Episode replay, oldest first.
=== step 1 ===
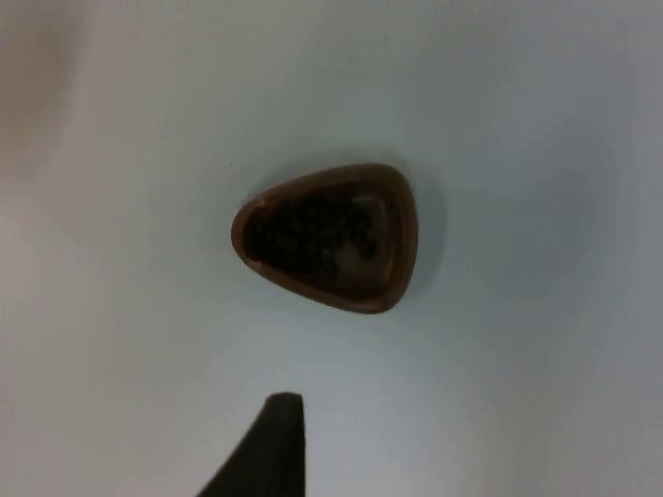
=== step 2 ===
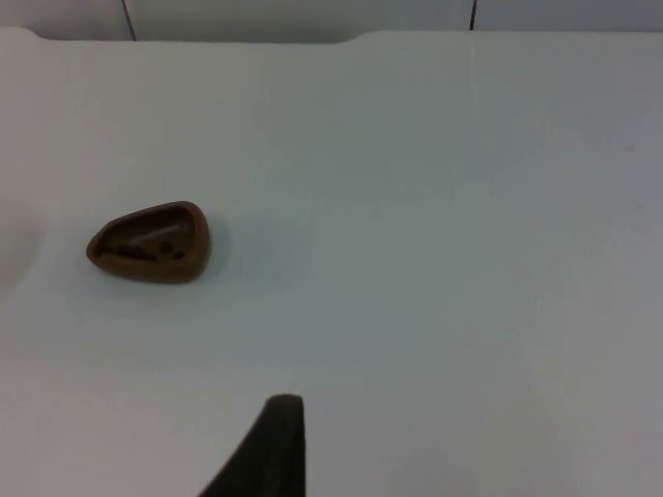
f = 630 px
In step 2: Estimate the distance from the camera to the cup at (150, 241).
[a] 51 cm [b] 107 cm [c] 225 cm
[a] 51 cm
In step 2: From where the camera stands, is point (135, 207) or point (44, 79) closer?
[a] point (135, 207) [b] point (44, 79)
[a] point (135, 207)
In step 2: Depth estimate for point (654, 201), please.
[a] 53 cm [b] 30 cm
[a] 53 cm
